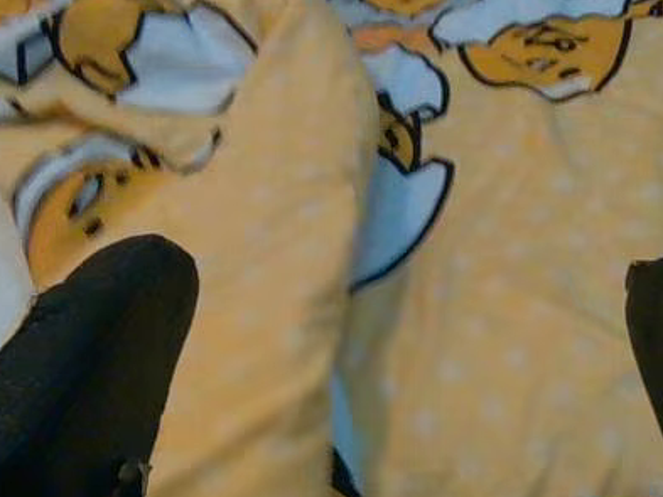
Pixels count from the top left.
What is the range offset of point (0, 154) behind point (218, 214)? Reply in plain English.
Answer:
Depth-wise, point (0, 154) exceeds point (218, 214) by 0.101 metres.
Is point (139, 438) more remote from the camera than the blanket at (270, 243)?
Answer:
no
Which one is deeper in the image, point (459, 265) or point (400, 433)? Reply in plain English.
Answer:
Between point (400, 433) and point (459, 265), the object deeper in the scene is point (459, 265).
If you stretched a string from point (139, 438) straight to the blanket at (270, 243), how long would it be? Reply in plain English.
Answer:
distance from point (139, 438) to the blanket at (270, 243) is roughly 0.249 metres
